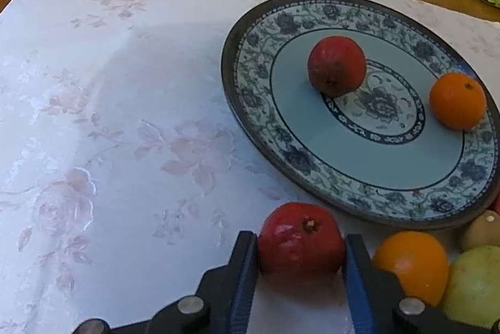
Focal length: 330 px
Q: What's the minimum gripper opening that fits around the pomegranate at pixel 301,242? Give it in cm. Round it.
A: 3 cm.
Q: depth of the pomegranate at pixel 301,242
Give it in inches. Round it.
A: 4 in.
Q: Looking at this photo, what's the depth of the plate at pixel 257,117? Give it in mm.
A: 151 mm.
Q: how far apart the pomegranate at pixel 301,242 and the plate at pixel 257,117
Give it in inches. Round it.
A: 3 in.
